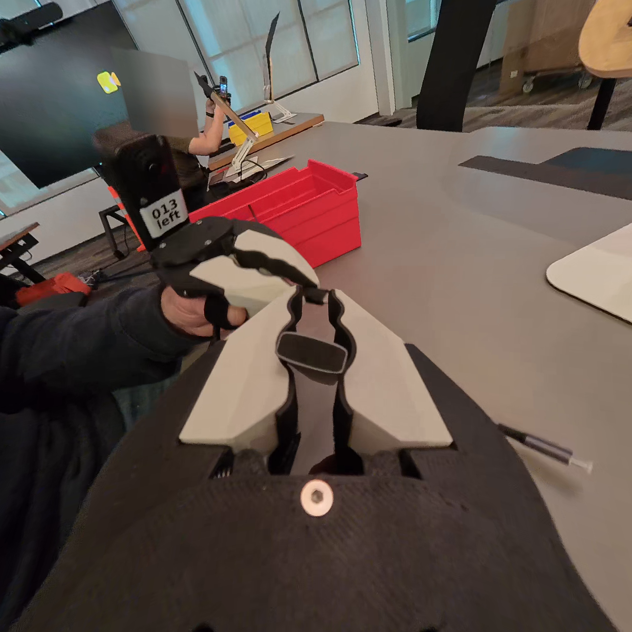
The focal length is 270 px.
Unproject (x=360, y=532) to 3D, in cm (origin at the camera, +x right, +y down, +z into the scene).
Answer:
(0.8, 3.7, 4.5)

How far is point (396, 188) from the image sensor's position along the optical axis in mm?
542

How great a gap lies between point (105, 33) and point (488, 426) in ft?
12.986

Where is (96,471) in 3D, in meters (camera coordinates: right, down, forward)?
(-0.219, 0.155, 0.264)

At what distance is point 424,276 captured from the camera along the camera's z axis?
32.6 cm

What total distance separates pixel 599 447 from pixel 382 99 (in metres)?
5.673

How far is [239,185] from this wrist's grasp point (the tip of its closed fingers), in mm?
999

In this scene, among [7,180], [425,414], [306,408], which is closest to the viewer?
[425,414]

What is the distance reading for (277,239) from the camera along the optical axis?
0.717ft

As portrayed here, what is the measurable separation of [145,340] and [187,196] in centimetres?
211.9

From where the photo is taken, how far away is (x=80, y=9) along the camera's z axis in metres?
2.937

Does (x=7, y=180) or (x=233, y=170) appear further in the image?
(x=7, y=180)

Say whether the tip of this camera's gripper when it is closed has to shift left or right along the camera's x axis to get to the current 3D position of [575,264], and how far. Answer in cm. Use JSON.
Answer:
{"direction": "right", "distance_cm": 25.7}

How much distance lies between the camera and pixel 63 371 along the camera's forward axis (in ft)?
0.992

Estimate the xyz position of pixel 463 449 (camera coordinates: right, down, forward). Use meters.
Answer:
(0.034, 0.031, 0.062)

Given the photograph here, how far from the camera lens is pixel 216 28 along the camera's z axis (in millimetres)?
3524

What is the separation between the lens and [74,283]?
8.336 ft

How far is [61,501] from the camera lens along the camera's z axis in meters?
0.236

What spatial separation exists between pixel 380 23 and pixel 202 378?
5614mm

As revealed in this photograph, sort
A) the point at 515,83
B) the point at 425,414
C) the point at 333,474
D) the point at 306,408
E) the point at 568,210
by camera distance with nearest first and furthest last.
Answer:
the point at 425,414 < the point at 333,474 < the point at 306,408 < the point at 568,210 < the point at 515,83

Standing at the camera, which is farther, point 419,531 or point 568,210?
point 568,210

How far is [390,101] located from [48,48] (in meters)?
4.206

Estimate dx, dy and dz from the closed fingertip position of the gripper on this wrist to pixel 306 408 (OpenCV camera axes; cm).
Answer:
(-0.9, 10.1, 9.4)

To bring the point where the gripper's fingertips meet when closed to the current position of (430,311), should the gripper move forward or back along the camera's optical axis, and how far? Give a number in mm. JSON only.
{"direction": "forward", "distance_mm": 132}

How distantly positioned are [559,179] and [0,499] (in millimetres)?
713

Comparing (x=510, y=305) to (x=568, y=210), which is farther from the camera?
(x=568, y=210)

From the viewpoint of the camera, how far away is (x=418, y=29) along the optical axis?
403.4 cm
